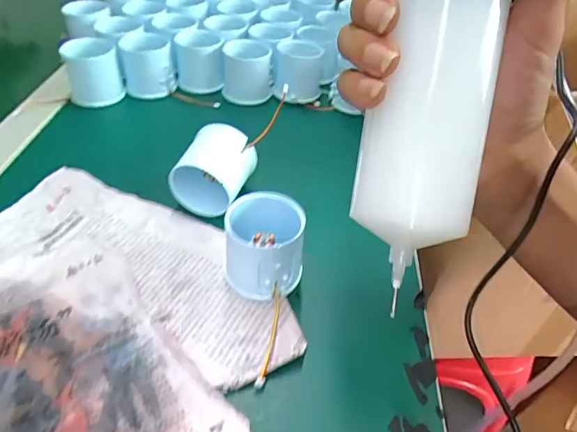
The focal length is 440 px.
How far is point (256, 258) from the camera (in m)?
0.268
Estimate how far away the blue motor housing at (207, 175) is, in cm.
34.9
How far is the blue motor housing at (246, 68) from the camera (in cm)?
48.5
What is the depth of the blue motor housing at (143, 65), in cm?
48.2
